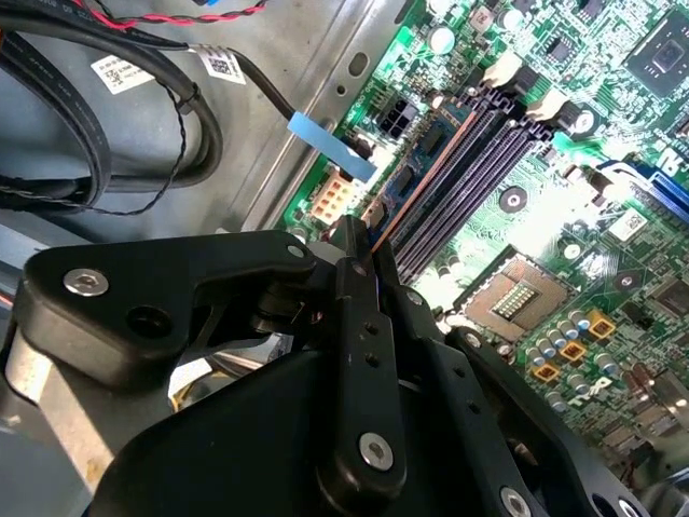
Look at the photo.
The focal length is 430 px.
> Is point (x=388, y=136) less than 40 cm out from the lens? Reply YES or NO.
YES
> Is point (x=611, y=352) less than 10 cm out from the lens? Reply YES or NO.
NO
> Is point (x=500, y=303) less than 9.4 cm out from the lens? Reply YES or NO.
NO
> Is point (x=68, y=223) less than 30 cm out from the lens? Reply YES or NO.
YES
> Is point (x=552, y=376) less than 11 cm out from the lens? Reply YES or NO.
NO
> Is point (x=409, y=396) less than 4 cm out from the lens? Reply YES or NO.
NO
